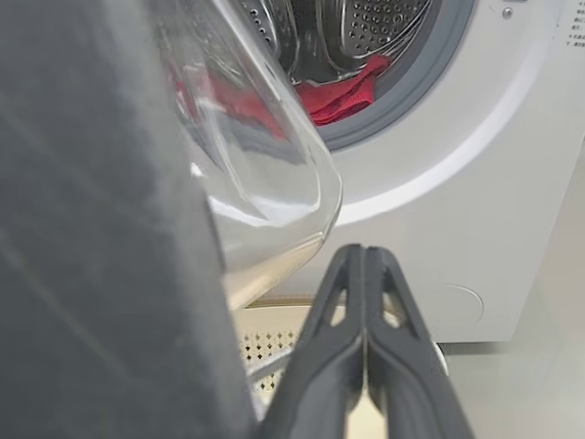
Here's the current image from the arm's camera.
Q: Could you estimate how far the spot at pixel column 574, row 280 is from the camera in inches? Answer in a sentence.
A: The depth is 26.9 inches.
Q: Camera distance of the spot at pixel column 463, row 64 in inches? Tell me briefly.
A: Approximately 15.0 inches.
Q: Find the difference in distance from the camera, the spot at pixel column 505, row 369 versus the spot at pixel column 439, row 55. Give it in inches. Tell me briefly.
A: Looks like 7.9 inches.
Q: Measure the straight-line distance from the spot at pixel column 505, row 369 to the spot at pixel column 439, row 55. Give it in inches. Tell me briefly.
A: Around 15.4 inches, point to point.
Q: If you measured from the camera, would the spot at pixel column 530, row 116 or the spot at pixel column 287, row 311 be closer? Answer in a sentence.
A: The spot at pixel column 530, row 116 is the nearer one.
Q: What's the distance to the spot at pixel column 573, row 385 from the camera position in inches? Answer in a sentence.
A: I'd say 22.0 inches.
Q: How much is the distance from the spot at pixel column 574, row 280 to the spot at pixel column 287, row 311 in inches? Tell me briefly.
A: 17.4 inches
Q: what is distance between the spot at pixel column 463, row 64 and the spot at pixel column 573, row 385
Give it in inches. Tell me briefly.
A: Estimated: 16.1 inches.
